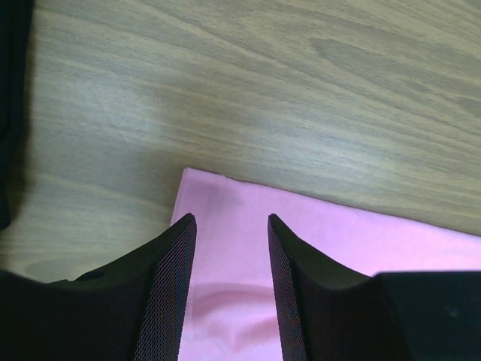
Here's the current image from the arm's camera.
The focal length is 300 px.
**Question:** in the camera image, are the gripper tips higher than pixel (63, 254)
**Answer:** Yes.

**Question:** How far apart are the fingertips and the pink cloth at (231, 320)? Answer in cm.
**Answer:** 9.8 cm.

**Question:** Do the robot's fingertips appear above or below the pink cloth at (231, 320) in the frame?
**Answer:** Above.

